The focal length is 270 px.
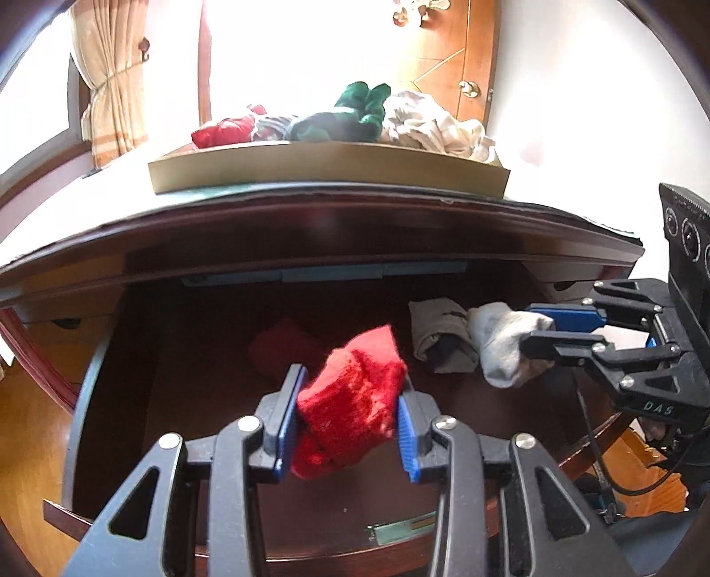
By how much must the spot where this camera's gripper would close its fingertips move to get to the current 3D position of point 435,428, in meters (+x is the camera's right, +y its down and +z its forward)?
(0.028, 0.005, -0.054)

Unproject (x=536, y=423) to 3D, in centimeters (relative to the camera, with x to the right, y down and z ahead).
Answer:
(19.5, 12.4, 21.1)

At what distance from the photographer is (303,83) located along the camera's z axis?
0.982 m

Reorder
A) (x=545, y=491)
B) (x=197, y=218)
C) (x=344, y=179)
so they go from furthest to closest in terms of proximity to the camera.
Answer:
(x=344, y=179) → (x=197, y=218) → (x=545, y=491)

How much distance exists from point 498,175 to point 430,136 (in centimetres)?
7.1

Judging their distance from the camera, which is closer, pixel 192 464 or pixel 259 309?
pixel 192 464

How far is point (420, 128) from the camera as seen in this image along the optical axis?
21.0 cm

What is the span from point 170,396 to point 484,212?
0.328 m

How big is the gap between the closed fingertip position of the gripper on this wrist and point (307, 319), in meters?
0.180

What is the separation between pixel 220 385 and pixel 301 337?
0.309 feet

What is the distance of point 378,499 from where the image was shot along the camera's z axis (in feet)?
0.550

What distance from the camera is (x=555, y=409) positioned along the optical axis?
0.714 feet

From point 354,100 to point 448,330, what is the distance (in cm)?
24.8

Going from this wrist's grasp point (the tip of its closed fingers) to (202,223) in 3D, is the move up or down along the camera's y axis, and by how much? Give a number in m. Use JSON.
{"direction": "up", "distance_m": 0.085}

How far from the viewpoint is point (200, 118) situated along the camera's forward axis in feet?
2.748

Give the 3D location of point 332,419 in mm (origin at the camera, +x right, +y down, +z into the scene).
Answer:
(-6, 44, 97)

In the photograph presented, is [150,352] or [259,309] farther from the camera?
[259,309]

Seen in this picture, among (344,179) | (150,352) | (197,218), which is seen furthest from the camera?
(150,352)

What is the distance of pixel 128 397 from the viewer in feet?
0.559

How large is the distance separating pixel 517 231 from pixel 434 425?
20.3cm

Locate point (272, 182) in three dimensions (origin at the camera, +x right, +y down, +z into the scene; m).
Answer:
(-0.055, -0.088, 0.177)

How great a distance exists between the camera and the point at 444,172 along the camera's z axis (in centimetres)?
18.1

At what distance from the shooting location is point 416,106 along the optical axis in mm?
230

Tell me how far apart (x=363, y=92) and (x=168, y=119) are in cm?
109.2

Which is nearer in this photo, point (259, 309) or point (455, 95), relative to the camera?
point (259, 309)

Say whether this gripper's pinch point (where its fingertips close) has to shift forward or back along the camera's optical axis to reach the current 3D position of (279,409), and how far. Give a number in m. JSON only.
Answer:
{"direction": "back", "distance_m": 0.043}

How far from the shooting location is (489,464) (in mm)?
63
